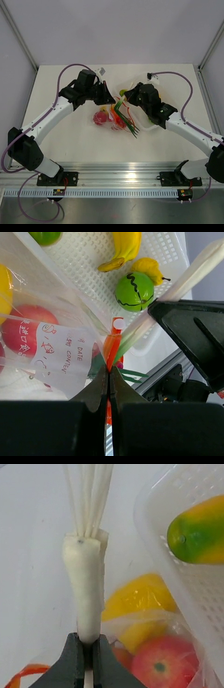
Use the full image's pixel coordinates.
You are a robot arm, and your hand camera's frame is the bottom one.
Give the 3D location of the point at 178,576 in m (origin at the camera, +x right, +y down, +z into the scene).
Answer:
(0.059, 0.001, 0.277)

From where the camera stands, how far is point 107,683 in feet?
0.28

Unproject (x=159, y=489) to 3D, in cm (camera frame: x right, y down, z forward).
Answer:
(4.6, -8.4, 31.2)

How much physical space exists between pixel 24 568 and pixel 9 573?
1.95 inches

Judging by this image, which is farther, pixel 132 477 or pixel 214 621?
pixel 132 477

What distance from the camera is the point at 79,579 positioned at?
107 millimetres

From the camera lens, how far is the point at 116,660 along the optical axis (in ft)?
0.35

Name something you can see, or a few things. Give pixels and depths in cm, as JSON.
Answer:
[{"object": "green stalks", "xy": [87, 587], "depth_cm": 10.9}, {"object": "mango", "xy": [220, 528], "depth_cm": 27.1}]

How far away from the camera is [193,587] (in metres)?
0.28

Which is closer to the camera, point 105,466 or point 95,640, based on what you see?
point 105,466

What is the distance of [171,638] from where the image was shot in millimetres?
314

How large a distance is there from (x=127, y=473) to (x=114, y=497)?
1.55 inches

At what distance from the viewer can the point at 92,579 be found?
0.354ft

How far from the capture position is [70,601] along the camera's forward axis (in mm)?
491

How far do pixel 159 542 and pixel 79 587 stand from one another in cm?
19.9

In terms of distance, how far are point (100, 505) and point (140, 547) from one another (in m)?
0.34

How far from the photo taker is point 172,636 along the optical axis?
316 mm

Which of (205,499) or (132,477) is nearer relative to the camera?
(205,499)
